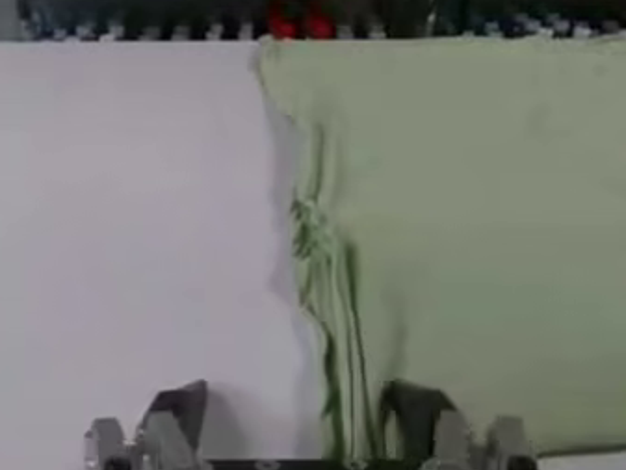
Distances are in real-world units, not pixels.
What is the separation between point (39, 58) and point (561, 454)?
53.3 centimetres

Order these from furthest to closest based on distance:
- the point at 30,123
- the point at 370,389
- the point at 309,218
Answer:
the point at 30,123
the point at 309,218
the point at 370,389

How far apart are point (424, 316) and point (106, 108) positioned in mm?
318

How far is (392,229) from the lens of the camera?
357 millimetres

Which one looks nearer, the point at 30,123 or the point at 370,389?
the point at 370,389

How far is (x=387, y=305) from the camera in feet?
1.01

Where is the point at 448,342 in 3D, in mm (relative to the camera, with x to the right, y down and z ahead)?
(63, 51, 291)

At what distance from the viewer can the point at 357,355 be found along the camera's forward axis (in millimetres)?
279

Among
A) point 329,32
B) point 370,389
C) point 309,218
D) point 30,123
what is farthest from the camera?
point 329,32

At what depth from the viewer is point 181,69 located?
1.807 feet

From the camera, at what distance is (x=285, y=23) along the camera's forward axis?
53.03 inches

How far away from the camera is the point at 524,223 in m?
0.37

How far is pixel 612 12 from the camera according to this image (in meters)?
1.57

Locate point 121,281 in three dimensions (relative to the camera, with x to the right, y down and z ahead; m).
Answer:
(-0.103, 0.025, 0.321)

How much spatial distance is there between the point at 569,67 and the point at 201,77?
1.052ft

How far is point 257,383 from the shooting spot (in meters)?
0.27

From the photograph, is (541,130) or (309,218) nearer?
(309,218)

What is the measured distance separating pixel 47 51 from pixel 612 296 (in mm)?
520

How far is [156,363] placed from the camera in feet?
0.91

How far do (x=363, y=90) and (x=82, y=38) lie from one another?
3.280 ft

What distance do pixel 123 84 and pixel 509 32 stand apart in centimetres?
116.3

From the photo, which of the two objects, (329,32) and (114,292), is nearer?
(114,292)

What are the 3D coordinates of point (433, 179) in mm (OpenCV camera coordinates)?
(78, -36, 409)
